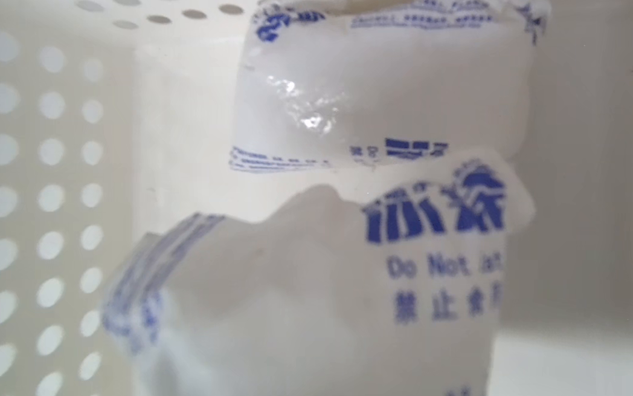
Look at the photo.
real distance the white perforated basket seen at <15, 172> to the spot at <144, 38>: 0.064 meters
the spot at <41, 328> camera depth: 0.148 meters
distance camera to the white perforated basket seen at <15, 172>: 0.135 meters
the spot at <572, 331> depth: 0.131 meters
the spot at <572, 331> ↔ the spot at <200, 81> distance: 0.160 meters
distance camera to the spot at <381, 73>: 0.103 meters
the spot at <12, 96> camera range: 0.132 meters
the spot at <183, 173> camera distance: 0.172 meters
